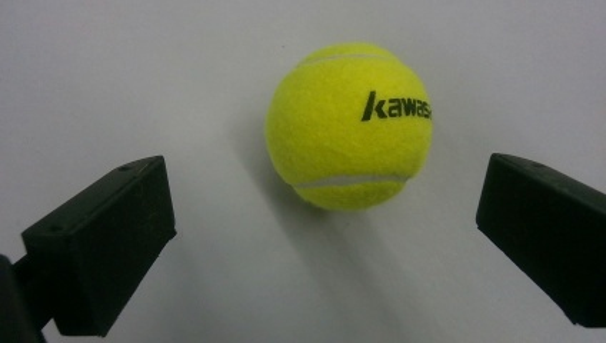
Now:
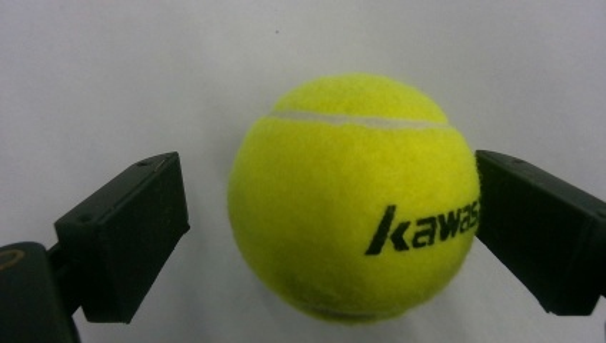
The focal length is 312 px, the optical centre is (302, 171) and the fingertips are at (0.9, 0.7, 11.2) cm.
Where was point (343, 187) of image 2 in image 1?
[344, 84]
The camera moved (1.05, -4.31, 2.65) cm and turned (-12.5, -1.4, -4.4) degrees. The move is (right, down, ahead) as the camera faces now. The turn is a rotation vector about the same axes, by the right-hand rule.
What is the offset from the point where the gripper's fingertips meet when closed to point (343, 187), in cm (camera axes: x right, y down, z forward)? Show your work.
Same point in image 1: (344, 84)
Lens distortion: small
With the camera's turn undone = (344, 84) rotated by (12.5, 1.4, 4.4) degrees = (366, 8)
Shift in y = 8 − 187 = -179 px
Pixels from centre = 8 − 171 = -163 px
Depth = (focal length × move down − pixels from centre × move ahead) ÷ shift = (312 × (-4.31) − (-163) × 2.65) ÷ (-179) = (-1344.72 − (-431.95)) ÷ (-179) = -912.77 ÷ (-179) = 5.1 cm
Right of the camera = (x − centre x) × depth ÷ focal length = (343 − 302) × 5.1 ÷ 312 = 0.7 cm
Down from the camera = (y − centre y) × depth ÷ focal length = (187 − 171) × 5.1 ÷ 312 = 0.3 cm
From the fingertips = (right, down, depth) − fingertips = (0.7, 0.3, 5.1) − (0.9, 0.7, 11.2) = (-0.2, -0.4, -6.1) cm
Between the fingers? no
